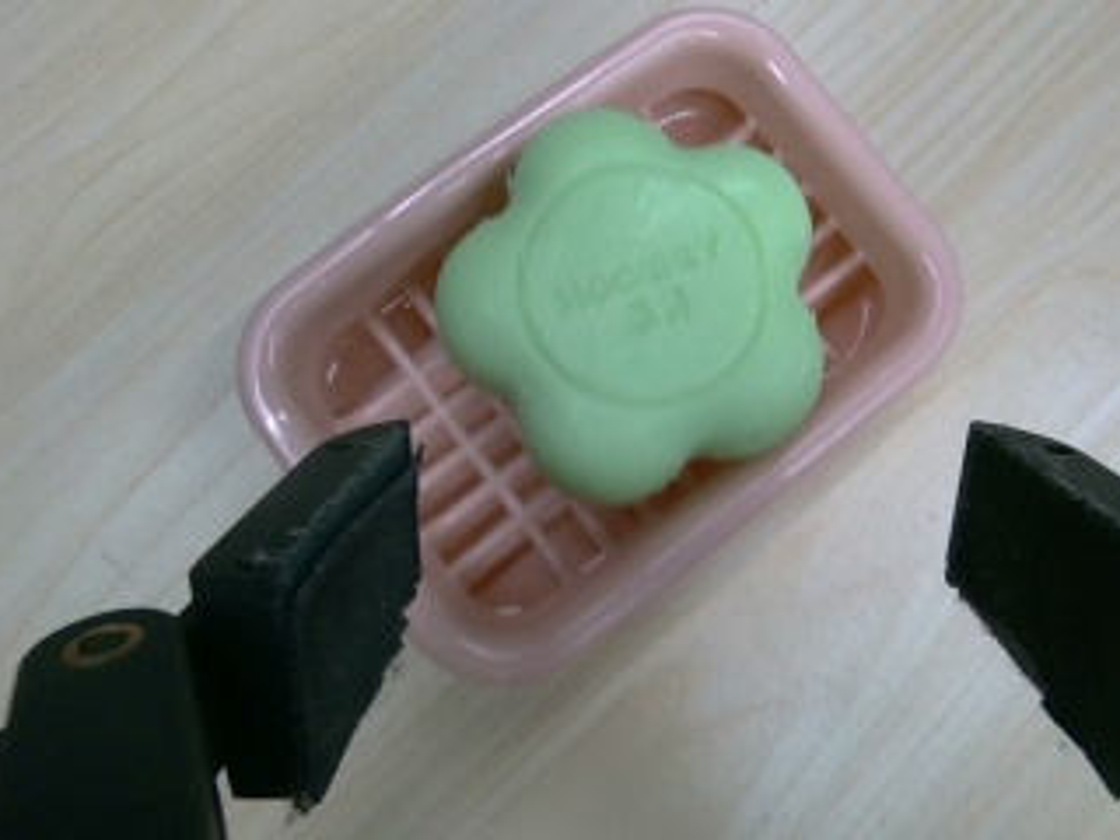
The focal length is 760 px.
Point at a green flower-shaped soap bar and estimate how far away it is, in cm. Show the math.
Pixel: (628, 323)
Opposite edges: (516, 173), (783, 440)
Apparent size = sqrt((783 - 516)**2 + (440 - 173)**2) = 378 px
Actual size ~ 6.1 cm
Depth = focal length * actual size / apparent size = 760 * 6.1 / 378 = 12.3 cm
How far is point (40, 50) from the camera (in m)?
0.169
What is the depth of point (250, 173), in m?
0.169
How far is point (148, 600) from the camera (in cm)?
15.8
